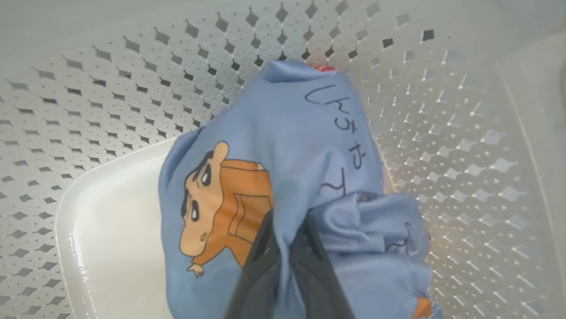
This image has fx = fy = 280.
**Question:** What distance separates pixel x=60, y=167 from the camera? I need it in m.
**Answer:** approx. 0.152 m

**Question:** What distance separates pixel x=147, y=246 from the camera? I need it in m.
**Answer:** approx. 0.163 m

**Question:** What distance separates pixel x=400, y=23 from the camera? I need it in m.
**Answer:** approx. 0.107 m

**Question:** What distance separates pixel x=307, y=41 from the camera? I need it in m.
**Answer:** approx. 0.119 m

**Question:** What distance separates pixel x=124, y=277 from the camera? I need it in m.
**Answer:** approx. 0.159 m

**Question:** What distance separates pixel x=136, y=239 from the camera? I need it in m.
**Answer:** approx. 0.162 m

